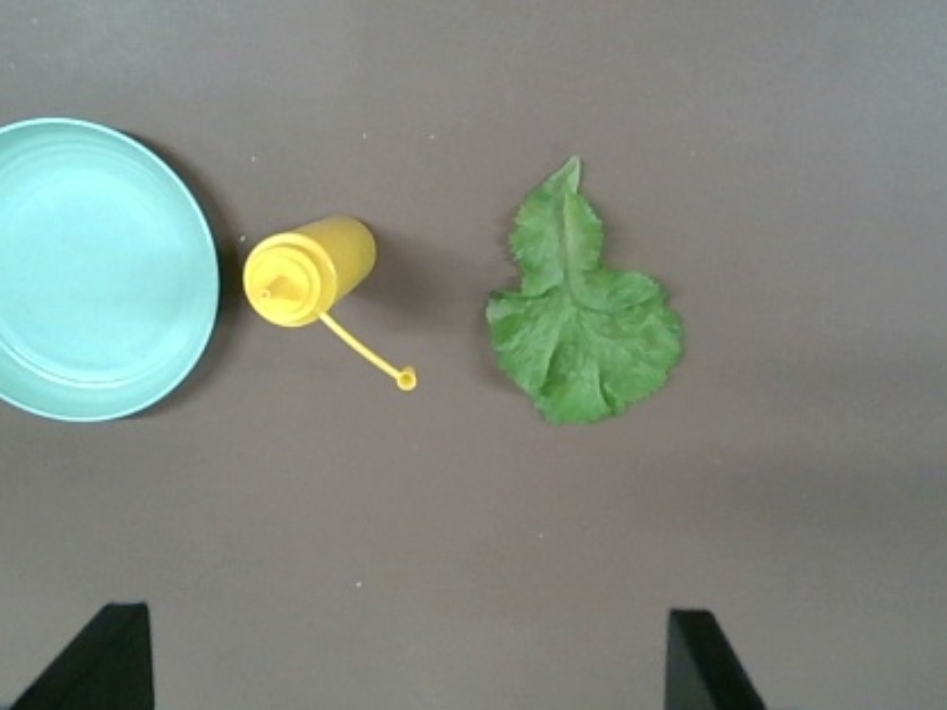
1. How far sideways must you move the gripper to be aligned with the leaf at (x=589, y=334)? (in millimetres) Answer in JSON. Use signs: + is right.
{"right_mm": 88}
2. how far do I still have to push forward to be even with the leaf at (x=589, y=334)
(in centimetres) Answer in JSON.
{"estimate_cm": 40.8}
